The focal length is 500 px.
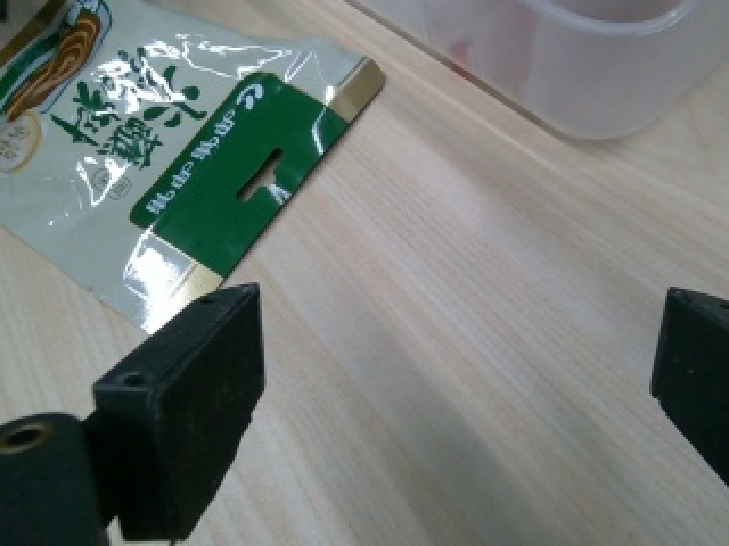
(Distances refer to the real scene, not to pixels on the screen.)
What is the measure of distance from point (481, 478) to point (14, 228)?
185 mm

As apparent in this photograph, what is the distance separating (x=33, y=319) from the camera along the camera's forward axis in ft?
0.579

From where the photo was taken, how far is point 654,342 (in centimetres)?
12.7

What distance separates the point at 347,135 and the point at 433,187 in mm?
42

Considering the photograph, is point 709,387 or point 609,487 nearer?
point 709,387

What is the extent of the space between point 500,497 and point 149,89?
0.644 ft

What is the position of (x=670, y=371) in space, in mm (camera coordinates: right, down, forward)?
(55, 18, 84)

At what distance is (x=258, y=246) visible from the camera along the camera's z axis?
0.171 m

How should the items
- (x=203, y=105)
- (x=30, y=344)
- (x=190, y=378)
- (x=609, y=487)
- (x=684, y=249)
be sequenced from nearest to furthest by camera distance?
(x=190, y=378)
(x=609, y=487)
(x=684, y=249)
(x=30, y=344)
(x=203, y=105)

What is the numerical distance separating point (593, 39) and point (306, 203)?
0.101 m

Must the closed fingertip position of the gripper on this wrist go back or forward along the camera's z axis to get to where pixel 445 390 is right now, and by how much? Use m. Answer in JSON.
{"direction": "forward", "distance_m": 0.023}

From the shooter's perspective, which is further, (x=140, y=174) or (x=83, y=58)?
(x=83, y=58)

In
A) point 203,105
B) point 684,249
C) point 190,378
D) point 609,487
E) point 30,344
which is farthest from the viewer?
point 203,105

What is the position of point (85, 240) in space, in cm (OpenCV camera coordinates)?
(-9.8, -1.2, 18.5)

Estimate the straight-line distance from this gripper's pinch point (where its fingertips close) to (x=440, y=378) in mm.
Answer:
34

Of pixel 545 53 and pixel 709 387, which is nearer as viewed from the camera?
pixel 709 387

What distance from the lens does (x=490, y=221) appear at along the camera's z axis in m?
0.156

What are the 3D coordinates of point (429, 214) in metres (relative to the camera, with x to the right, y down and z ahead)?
(0.022, -0.019, 0.162)

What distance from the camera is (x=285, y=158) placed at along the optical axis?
181 millimetres

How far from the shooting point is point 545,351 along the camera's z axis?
0.435 ft

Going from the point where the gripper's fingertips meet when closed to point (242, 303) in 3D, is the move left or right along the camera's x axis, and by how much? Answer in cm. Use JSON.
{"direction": "left", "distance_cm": 4.1}

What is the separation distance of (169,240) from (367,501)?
110 millimetres

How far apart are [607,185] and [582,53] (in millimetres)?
47

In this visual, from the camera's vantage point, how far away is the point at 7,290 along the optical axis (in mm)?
184

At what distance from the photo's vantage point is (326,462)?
0.434 ft

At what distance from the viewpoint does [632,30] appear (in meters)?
0.112

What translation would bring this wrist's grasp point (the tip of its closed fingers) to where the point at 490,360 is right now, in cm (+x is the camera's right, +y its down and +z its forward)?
(1.6, 1.8, 2.4)
